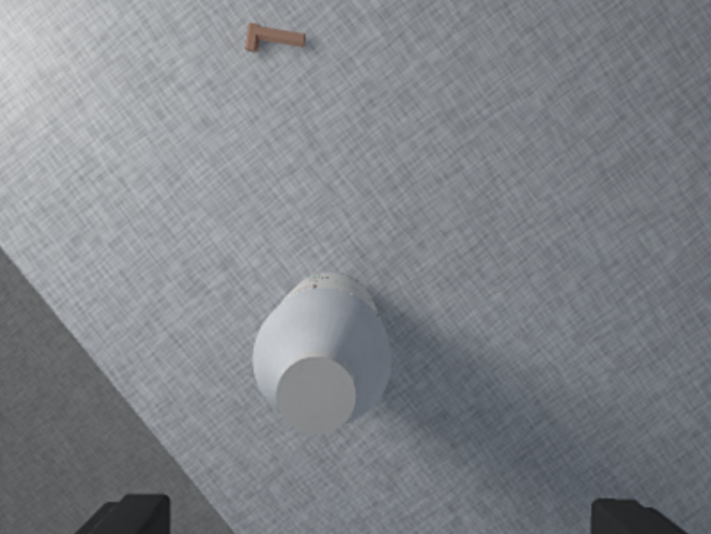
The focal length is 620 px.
Question: Tell me which of the bottle located at (320, 374) and the hex key located at (272, 36) sits nearer to the lens.
Answer: the bottle

Question: Work out how far the spot at (540, 177) is from the camera's viewpoint.
Answer: 44.2cm

Question: How far back from the lens is the spot at (710, 490)?
Answer: 45.7cm

Question: distance from camera to the spot at (554, 88)?
Answer: 43.9cm

Question: Are the camera and the spot at (374, 52) separated by more than 30cm? Return a boolean.
Answer: true

Question: how far away is the spot at (261, 104) from the camera in this shot
Answer: 43.6cm

